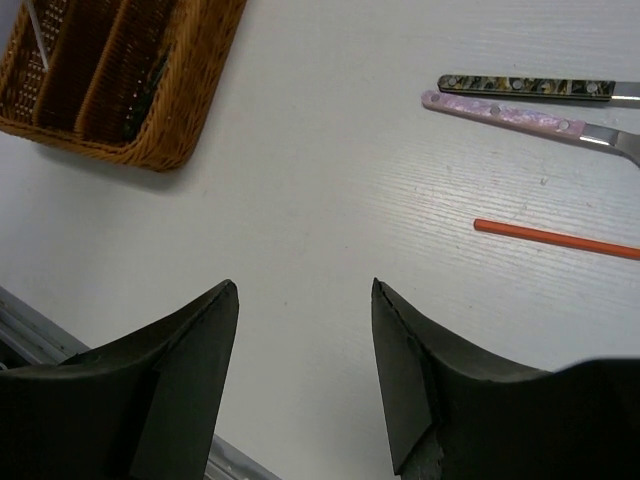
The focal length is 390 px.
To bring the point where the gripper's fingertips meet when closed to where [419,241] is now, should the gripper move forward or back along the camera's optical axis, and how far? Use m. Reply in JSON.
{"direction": "forward", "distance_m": 0.148}

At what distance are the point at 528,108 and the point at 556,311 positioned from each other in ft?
0.473

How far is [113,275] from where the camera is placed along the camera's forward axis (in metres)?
0.431

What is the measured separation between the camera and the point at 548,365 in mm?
252

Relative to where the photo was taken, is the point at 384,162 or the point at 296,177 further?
the point at 296,177

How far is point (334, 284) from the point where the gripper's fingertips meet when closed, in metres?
0.173

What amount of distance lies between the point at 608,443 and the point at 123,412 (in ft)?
0.214

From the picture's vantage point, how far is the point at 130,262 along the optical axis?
0.422 m

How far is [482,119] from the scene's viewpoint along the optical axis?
11.46 inches

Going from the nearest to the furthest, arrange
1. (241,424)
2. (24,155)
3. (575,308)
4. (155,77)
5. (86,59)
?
(575,308) → (241,424) → (155,77) → (86,59) → (24,155)

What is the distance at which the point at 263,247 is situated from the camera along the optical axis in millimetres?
355

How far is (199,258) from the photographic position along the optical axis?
15.08 inches

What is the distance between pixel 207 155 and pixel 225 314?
0.303 metres

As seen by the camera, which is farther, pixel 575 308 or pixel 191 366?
pixel 575 308

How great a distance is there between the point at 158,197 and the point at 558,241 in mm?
371

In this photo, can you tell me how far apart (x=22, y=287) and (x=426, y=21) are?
1.826 feet

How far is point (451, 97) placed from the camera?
297mm

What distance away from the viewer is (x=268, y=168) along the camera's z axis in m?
0.364

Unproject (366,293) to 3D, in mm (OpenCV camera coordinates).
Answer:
(36, 37, 309)

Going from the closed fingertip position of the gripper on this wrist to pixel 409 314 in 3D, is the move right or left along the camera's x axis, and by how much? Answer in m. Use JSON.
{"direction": "right", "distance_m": 0.031}

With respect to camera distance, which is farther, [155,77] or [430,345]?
[155,77]

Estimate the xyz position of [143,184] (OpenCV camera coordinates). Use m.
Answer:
(-0.195, -0.068, 0.430)

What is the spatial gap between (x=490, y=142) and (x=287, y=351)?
0.229 m

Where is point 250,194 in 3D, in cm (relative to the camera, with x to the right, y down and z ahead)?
(-6.6, -4.8, 36.9)

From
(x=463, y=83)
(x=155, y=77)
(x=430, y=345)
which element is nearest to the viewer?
(x=430, y=345)

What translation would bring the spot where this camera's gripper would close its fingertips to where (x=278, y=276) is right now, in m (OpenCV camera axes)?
(-0.030, 0.010, 0.195)

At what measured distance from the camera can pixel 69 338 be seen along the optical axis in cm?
44.8
